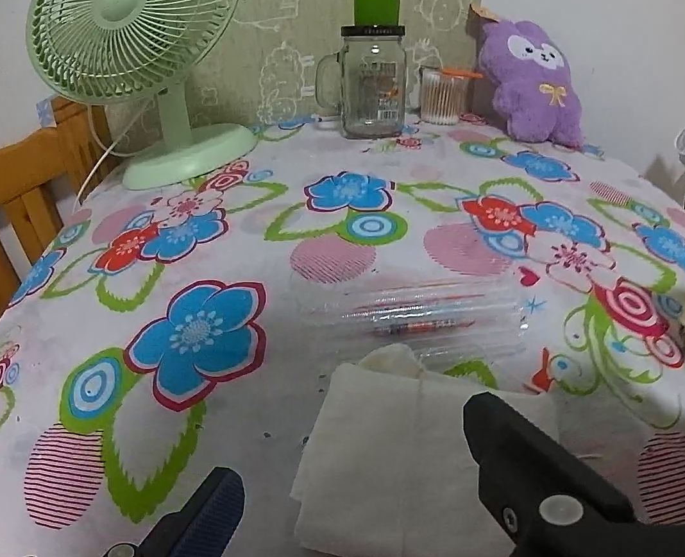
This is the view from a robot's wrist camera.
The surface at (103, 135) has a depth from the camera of 48.8 centimetres.
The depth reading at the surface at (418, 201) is 30.5 centimetres.
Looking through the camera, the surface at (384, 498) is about 10.5 centimetres away.
